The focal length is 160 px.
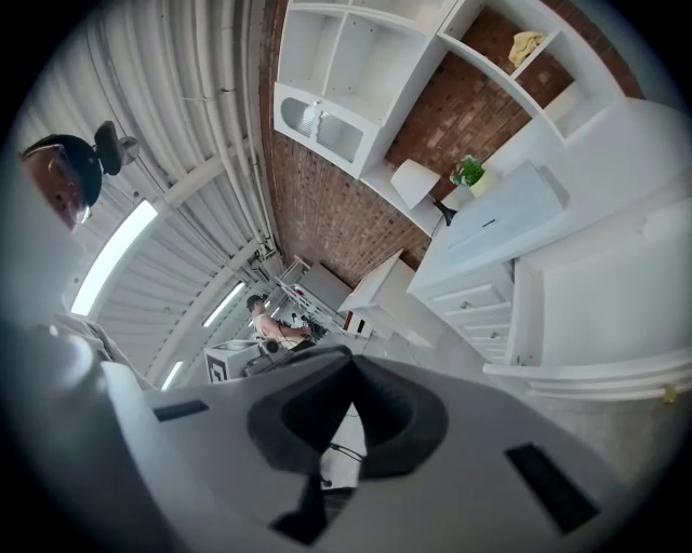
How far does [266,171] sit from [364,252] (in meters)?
1.591

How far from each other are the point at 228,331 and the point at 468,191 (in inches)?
233.49

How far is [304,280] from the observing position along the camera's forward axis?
2.631 m

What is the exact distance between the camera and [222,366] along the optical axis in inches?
5.60

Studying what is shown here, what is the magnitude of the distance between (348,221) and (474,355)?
156.0 cm

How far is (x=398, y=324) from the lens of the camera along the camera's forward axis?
1398 mm

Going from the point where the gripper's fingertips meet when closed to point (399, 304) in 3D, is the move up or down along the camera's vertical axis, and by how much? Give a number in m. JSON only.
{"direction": "down", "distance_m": 0.169}

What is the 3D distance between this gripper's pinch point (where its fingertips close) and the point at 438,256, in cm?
65.1

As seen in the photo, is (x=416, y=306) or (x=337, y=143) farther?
(x=416, y=306)

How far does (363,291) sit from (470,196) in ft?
3.943

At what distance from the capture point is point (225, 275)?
2.703 m

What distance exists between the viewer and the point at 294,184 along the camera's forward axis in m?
1.594

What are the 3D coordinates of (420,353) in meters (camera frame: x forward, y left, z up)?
(1.366, -0.622, -0.717)

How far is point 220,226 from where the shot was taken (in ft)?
6.634

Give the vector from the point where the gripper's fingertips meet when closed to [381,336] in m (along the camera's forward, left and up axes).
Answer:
(2.085, -0.405, -0.791)

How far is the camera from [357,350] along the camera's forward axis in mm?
2558

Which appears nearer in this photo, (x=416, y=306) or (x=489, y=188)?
(x=489, y=188)

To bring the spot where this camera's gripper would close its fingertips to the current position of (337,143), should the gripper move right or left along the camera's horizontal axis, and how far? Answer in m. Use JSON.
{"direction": "left", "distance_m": 0.065}

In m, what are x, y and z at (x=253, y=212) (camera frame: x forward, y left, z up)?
(2.007, 1.395, 0.904)

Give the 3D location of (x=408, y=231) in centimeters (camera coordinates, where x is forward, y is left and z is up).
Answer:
(127.0, -45.3, 36.5)

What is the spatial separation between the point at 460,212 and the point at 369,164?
0.512 m

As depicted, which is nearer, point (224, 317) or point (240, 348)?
point (240, 348)

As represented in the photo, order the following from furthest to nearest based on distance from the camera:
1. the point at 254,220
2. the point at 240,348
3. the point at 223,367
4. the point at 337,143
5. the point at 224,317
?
the point at 224,317, the point at 254,220, the point at 337,143, the point at 240,348, the point at 223,367

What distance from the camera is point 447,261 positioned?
0.541m

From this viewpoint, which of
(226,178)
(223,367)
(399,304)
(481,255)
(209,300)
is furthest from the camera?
(209,300)

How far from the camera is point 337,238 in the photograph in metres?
1.948

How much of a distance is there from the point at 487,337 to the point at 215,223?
3.090 metres
